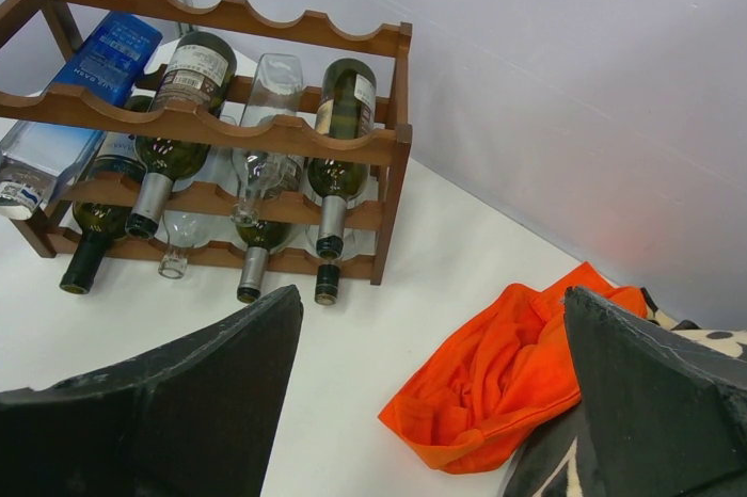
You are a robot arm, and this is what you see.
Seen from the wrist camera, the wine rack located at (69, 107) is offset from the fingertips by 32.6 cm left.
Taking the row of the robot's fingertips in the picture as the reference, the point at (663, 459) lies below it.
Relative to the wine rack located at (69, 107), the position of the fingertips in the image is lower.
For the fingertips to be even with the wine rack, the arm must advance 27.0 cm.
